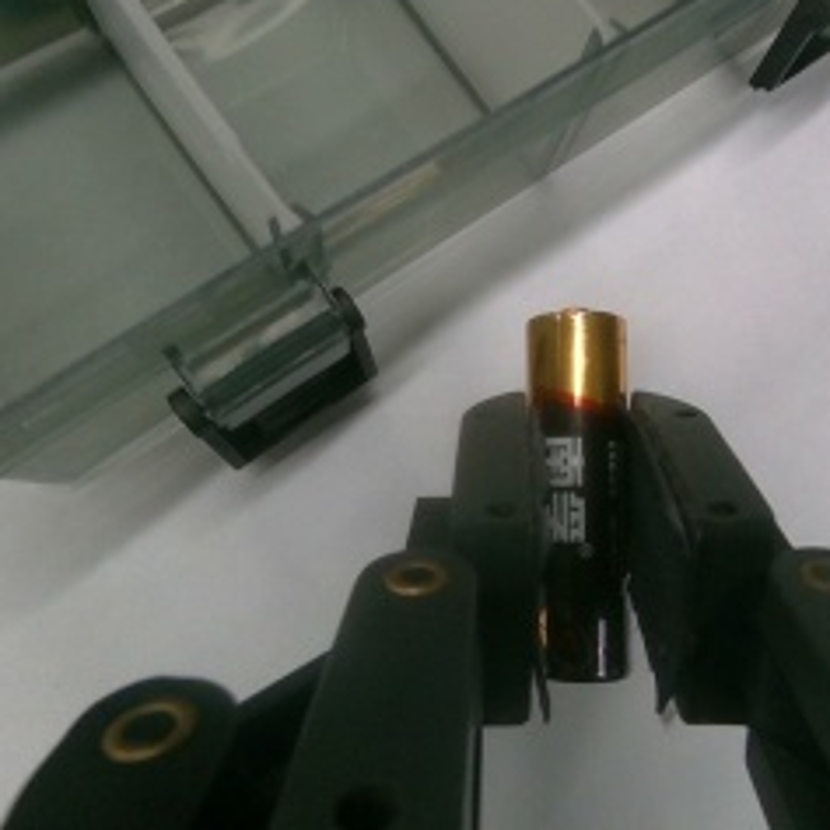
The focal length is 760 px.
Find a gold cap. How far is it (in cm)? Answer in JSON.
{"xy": [572, 337], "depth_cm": 9.4}
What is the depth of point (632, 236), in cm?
14.1
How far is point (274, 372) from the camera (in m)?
0.097
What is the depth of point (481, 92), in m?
0.134
